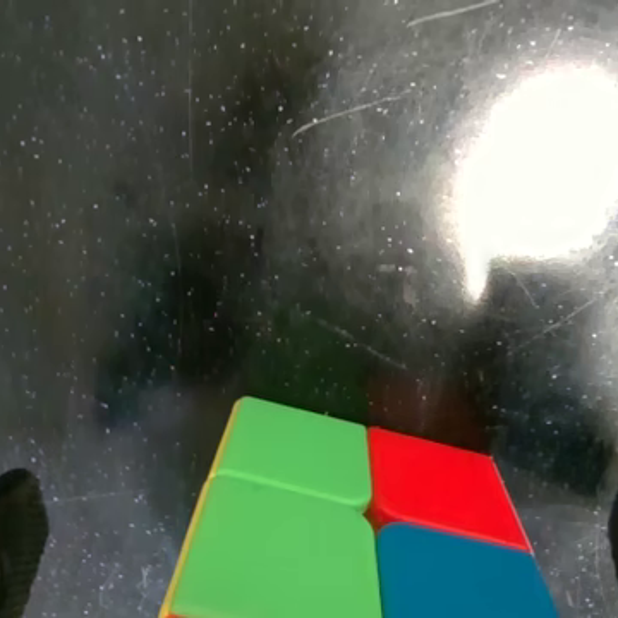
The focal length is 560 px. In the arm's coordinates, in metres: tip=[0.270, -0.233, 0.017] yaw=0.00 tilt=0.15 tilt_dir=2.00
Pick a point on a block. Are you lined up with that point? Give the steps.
Block: at (448, 575)
Where the gripper would land: (303, 441)
Offset right in the picture ≈ 0.023 m
Offset up in the picture ≈ 0.002 m
Picture right, in the arm's axes = (cos(yaw), sin(yaw)) = (cos(0.00), sin(0.00)) = (1.000, 0.000)
Picture up, in the arm's axes = (-sin(yaw), cos(yaw)) = (0.000, 1.000)
Move = offset right × picture right + offset up × picture up = 0.023 × (1.000, 0.000) + 0.002 × (0.000, 1.000) = (0.023, 0.002) m
New position = tip + move = (0.270, -0.233) + (0.023, 0.002) = (0.293, -0.231) m
Distance to move = √(0.023² + 0.002²) = 0.023 m
Lined up (within 0.02 m)? 0.023 ≥ 0.02, so no
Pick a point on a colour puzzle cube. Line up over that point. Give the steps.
Colour puzzle cube: at (357, 522)
Where the gripper would land: (303, 441)
Offset right in the picture ≈ 0.010 m
Offset up in the picture ≈ 0.005 m (measured in the arm's xy plane; from this camera angle, the point appears below the landing spot)
Picture right, in the arm's axes = (cos(yaw), sin(yaw)) = (cos(0.00), sin(0.00)) = (1.000, 0.000)
Picture up, in the arm's axes = (-sin(yaw), cos(yaw)) = (0.000, 1.000)
Move = offset right × picture right + offset up × picture up = 0.010 × (1.000, 0.000) + 0.005 × (0.000, 1.000) = (0.010, 0.005) m
New position = tip + move = (0.270, -0.233) + (0.010, 0.005) = (0.280, -0.228) m
Distance to move = √(0.010² + 0.005²) = 0.011 m
Lined up before moving (within 0.02 m)? 0.011 < 0.02, so yes
